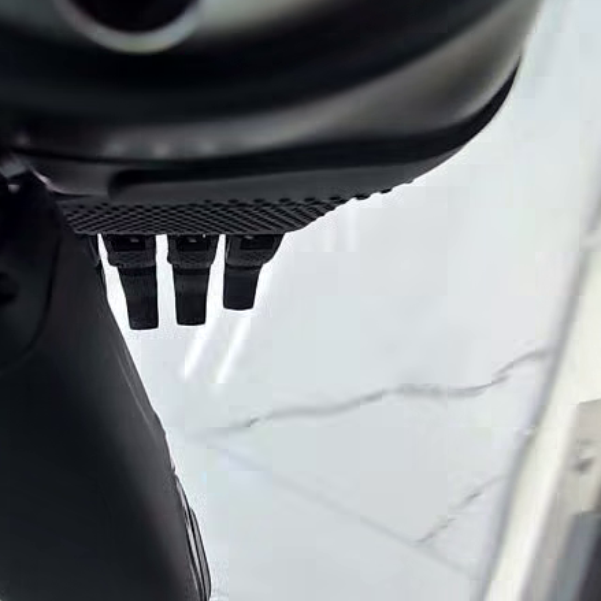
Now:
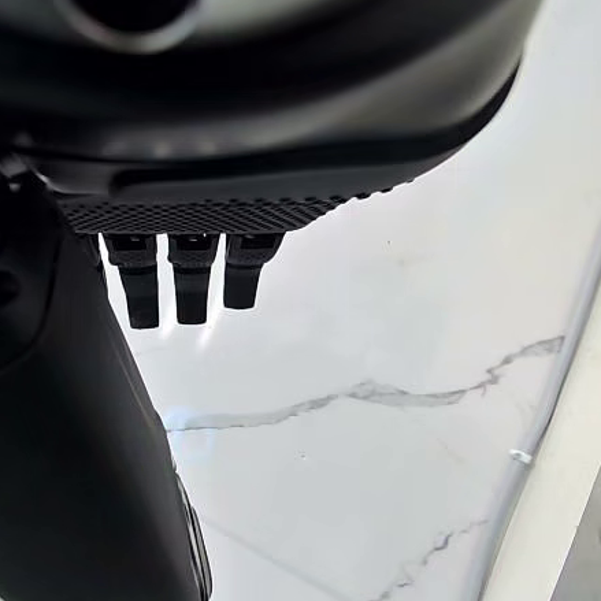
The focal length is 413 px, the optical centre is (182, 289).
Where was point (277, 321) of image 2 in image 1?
[342, 324]
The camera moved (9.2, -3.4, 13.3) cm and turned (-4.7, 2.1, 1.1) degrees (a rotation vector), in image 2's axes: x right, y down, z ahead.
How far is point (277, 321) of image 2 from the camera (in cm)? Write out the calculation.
Same point in image 1: (342, 324)
Lens distortion: small
Without the rotation = (342, 324) rotated by (4.7, -2.1, -1.1) degrees = (325, 287)
Shift in x = 325 - 277 = 48 px
Pixels from centre = 325 - 182 = 143 px
Depth = (focal length · move right - pixels from centre · move ahead) / shift = (413 · 9.2 - 143 · 13.3) / 48 = (3799.6 - 1901.9) / 48 = 1897.7 / 48 = 39.5 cm
